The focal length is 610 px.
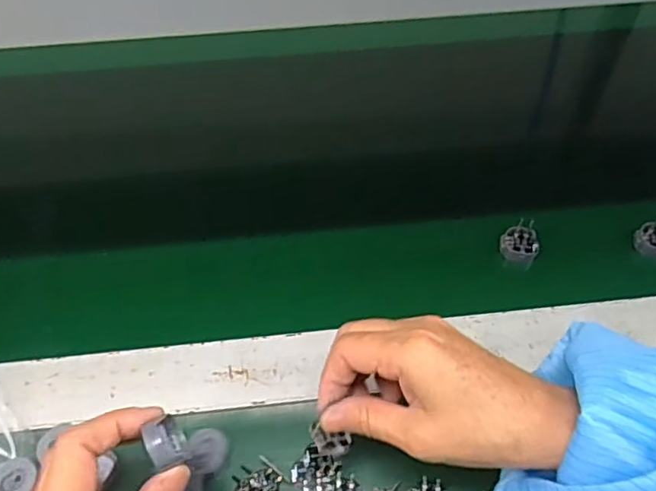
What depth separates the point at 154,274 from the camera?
0.987 m

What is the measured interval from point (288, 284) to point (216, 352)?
59.9 centimetres

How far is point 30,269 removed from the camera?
88.0 centimetres

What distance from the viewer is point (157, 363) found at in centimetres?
41.8

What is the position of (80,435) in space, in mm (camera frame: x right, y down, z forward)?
(-114, 87, 281)

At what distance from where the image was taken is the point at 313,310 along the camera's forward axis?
1022 millimetres

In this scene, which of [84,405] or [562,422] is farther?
[84,405]

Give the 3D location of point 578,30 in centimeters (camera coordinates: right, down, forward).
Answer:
(32.7, -28.0, 78.8)

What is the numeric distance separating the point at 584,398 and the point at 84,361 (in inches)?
12.63

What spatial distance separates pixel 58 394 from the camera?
0.412m

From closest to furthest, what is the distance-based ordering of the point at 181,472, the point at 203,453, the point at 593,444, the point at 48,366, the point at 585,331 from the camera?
the point at 593,444 < the point at 181,472 < the point at 585,331 < the point at 203,453 < the point at 48,366

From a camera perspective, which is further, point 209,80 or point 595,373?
point 209,80

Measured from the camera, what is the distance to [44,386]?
414 mm

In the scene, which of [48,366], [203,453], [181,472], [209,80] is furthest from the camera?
[209,80]

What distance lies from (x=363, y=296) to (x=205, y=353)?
1.986 ft

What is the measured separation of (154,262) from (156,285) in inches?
1.47

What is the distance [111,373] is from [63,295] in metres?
0.551

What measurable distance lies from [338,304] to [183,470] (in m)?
0.724

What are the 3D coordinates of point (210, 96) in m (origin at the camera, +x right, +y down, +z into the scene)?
(-0.186, -0.237, 0.978)

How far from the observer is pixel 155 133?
0.993m

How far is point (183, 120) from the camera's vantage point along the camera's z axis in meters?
0.984

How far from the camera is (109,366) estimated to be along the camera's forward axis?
417 mm
